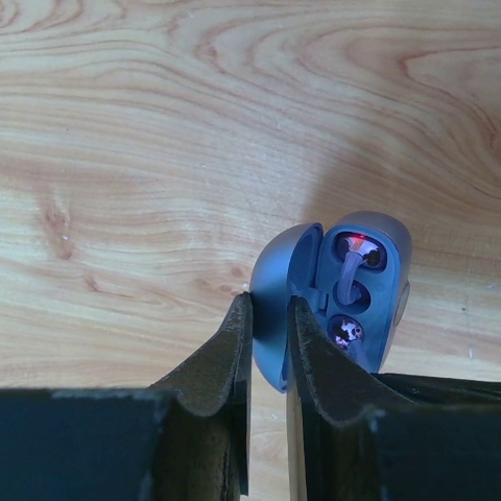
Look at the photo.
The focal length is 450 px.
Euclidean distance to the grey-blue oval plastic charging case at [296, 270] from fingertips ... 0.7 in
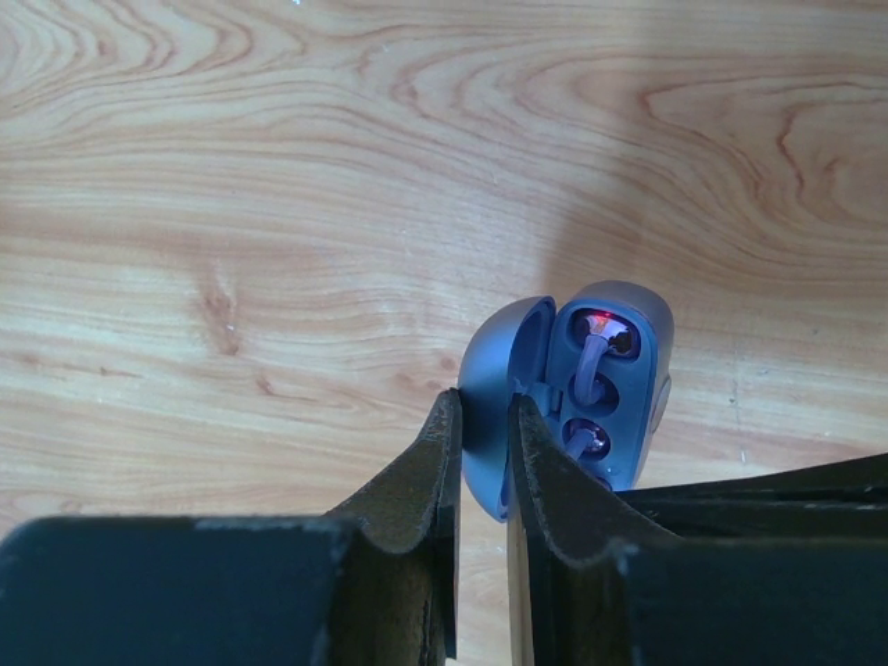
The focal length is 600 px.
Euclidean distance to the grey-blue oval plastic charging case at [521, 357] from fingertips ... 0.8 in
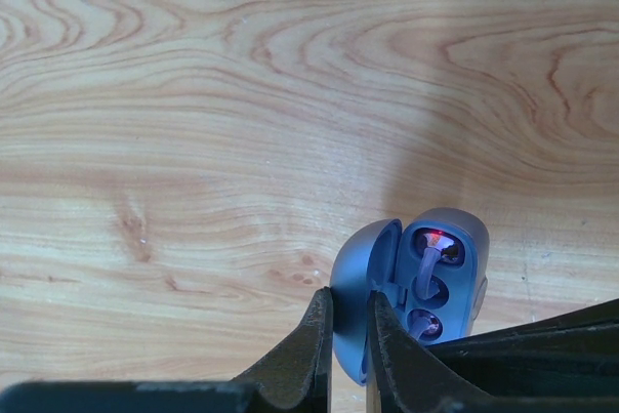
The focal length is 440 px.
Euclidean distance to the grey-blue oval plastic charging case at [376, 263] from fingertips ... 0.8 in
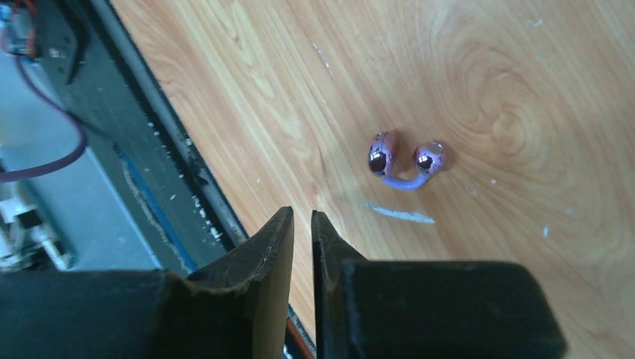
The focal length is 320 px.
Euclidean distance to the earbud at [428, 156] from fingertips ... 2.4 in
